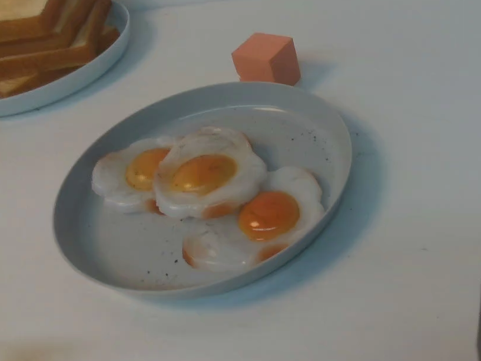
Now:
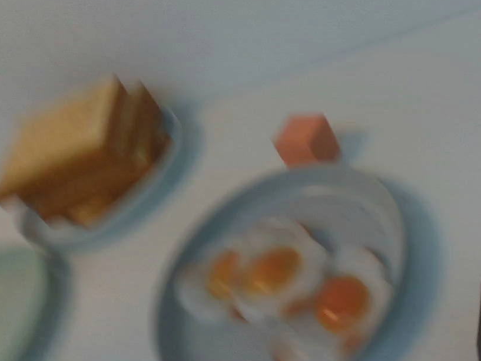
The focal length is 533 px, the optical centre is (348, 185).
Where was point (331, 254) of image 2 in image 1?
[269, 170]
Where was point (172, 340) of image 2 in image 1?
[77, 222]
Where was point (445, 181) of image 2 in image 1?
[400, 125]
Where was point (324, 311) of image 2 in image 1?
[249, 220]
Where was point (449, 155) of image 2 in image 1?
[409, 102]
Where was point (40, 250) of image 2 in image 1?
out of view
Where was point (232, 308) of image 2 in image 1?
[150, 203]
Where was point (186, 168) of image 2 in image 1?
[131, 64]
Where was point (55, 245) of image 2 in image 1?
out of view
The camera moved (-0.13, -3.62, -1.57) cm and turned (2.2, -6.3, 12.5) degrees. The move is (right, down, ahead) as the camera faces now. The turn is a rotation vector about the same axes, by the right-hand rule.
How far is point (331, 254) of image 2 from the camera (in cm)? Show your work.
Same point in image 1: (269, 170)
Lens distortion: small
With the camera's turn undone = (269, 170) rotated by (-2.2, 6.3, -12.5) degrees = (329, 201)
Disparity in y = 201 - 254 = -53 px
Pixels from centre = 201 - 185 = 16 px
Depth = (focal length * move down - pixels from centre * move ahead) / disparity = (533 * (-3.62) - 16 * (-1.57)) / (-53) = (-1929.46 - (-25.12)) / (-53) = -1904.34 / (-53) = 35.9 cm
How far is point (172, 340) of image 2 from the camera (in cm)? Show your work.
Same point in image 1: (77, 222)
Lens distortion: small
With the camera's turn undone = (77, 222) rotated by (-2.2, 6.3, -12.5) degrees = (161, 290)
Disparity in y = 290 - 340 = -50 px
Pixels from centre = 290 - 185 = 105 px
Depth = (focal length * move down - pixels from centre * move ahead) / disparity = (533 * (-3.62) - 105 * (-1.57)) / (-50) = (-1929.46 - (-164.85)) / (-50) = -1764.61 / (-50) = 35.3 cm
